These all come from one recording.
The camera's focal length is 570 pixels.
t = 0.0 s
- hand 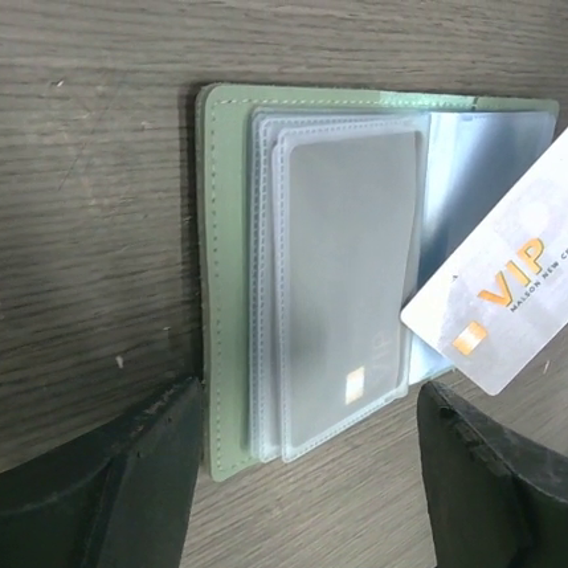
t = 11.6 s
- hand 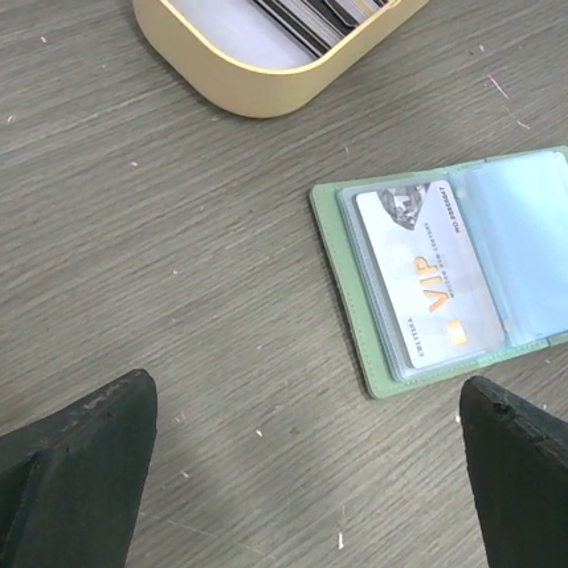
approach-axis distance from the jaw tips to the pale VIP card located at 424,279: 10.6 centimetres
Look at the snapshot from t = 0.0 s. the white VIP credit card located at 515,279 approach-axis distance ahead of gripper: 5.1 centimetres
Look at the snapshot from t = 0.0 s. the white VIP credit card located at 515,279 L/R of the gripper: Right
